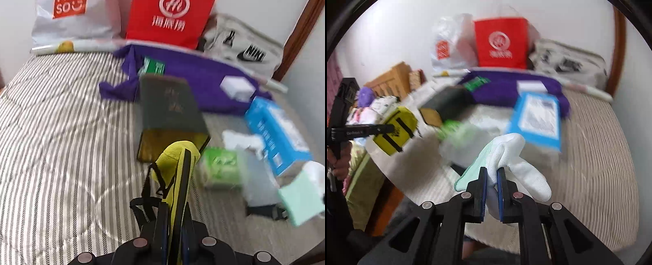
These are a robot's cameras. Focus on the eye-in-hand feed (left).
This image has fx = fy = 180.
is the spot at (x=84, y=201) nearer to camera compared to the dark book at pixel (x=170, y=111)
Answer yes or no. -> yes
Is the spot at (x=78, y=71) further back in the scene than the striped bed at pixel (x=46, y=134)? Answer yes or no. -> yes
Ranking the spot at (x=224, y=87) and the spot at (x=122, y=103) by distance from the camera, which comes out farther? -> the spot at (x=224, y=87)
Is the spot at (x=85, y=50) less than 600 mm from the camera? Answer yes or no. -> yes
Which one is farther, camera-wise: the spot at (x=33, y=114) or the spot at (x=252, y=39)? -> the spot at (x=252, y=39)
